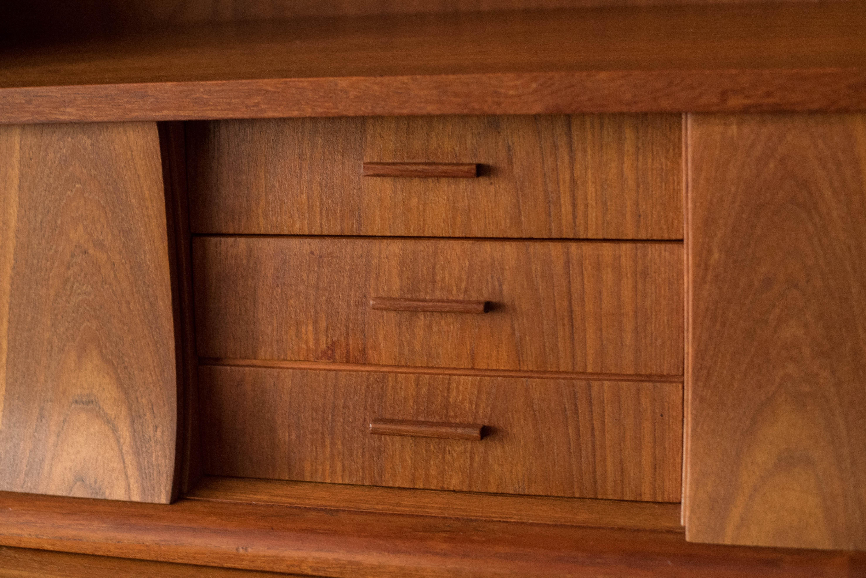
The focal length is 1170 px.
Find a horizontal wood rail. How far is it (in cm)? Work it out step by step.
Pixel: (437, 371)
Edges: (198, 361), (680, 382)
Span in the image = sqrt((680 - 198)**2 + (382 - 361)**2) = 482 px
Actual span ~ 34.9 cm
Distance = focal length * actual span / span in the image = 1170 * 34.9 / 482 = 84.7 cm
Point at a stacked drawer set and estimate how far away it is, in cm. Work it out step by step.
Pixel: (442, 301)
Edges: (193, 280), (682, 322)
Span in the image = sqrt((682 - 193)**2 + (322 - 280)**2) = 491 px
Actual span ~ 35.1 cm
Distance = focal length * actual span / span in the image = 1170 * 35.1 / 491 = 83.6 cm
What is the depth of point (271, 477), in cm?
88.4
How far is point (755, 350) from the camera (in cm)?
76.7
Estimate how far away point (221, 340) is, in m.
0.867
